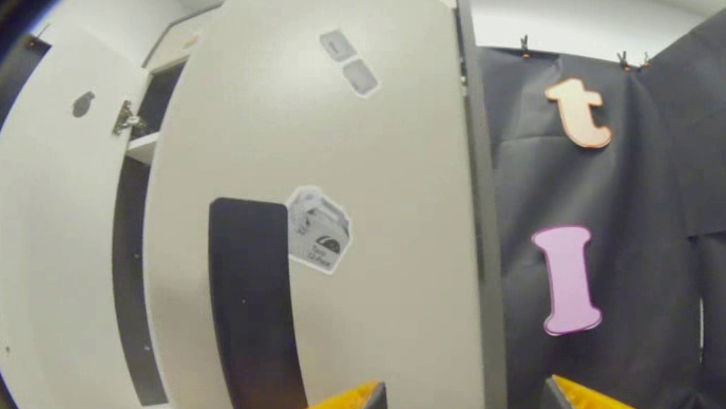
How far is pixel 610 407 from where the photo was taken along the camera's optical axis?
7.4cm

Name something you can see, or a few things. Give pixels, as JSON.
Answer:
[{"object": "black handle strip", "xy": [255, 309]}]

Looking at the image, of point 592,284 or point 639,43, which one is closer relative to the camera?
point 592,284

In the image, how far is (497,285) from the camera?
27.1 cm

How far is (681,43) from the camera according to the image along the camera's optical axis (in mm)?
592

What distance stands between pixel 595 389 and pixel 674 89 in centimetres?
107.3

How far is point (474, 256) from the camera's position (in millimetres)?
274

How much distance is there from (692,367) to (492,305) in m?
0.937

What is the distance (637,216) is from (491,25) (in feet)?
2.934

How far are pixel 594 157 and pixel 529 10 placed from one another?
0.764 meters

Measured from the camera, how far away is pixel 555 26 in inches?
37.82

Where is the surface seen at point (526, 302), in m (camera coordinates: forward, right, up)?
(0.694, 0.379, -0.260)

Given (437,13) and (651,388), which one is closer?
(437,13)

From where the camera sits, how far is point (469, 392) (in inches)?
9.33

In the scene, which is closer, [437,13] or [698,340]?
[437,13]

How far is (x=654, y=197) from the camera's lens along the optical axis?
2.258 ft

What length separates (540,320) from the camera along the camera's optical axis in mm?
673

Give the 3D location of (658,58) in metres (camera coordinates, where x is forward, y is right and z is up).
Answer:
(0.715, 0.919, 0.638)
